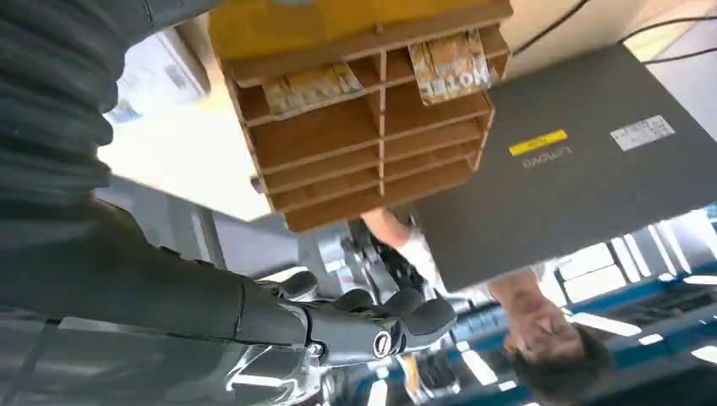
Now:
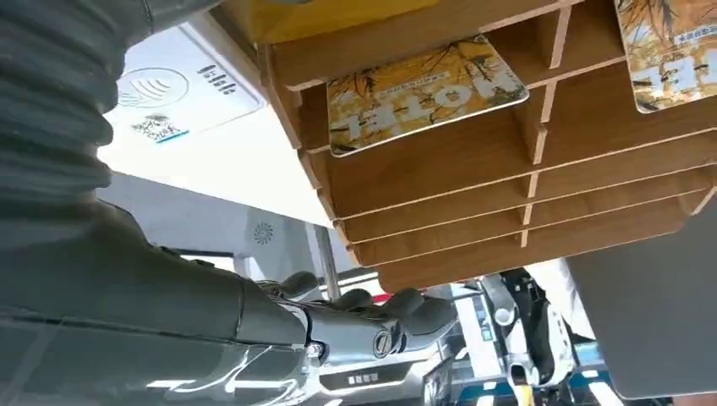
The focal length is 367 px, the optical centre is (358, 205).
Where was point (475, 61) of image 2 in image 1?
[341, 74]
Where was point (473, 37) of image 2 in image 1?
[339, 62]
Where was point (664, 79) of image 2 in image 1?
[432, 88]
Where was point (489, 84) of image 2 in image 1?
[347, 85]
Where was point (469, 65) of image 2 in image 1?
[338, 76]
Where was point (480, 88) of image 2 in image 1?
[343, 87]
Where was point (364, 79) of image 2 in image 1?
[284, 81]
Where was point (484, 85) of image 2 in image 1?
[345, 86]
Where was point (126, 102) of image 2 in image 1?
hidden
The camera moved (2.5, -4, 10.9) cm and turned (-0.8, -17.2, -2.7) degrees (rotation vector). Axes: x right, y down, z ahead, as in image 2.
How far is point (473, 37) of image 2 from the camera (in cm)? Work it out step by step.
Same point in image 1: (339, 62)
Lens distortion: small
With the camera's turn undone = (339, 62) rotated by (0.8, 17.2, 2.7) degrees = (459, 53)
Parallax in y = 53 - 37 = 16 px
Pixels from centre = 53 - 205 = -152 px
Depth = (focal length * move down - pixels from centre * move ahead) / parallax = (367 * (-4) - (-152) * 10.9) / 16 = (-1468 - (-1656.8)) / 16 = 188.8 / 16 = 11.8 cm
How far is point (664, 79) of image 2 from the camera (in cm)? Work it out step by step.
Same point in image 1: (432, 88)
Lens distortion: small
With the camera's turn undone = (432, 88) rotated by (0.8, 17.2, 2.7) degrees = (565, 75)
Parallax in x = 565 - 664 = -99 px
Pixels from centre = 565 - 358 = 207 px
Depth = (focal length * move right - pixels from centre * move ahead) / parallax = (367 * 2.5 - 207 * 10.9) / (-99) = (917.5 - 2256.3) / (-99) = -1338.8 / (-99) = 13.5 cm
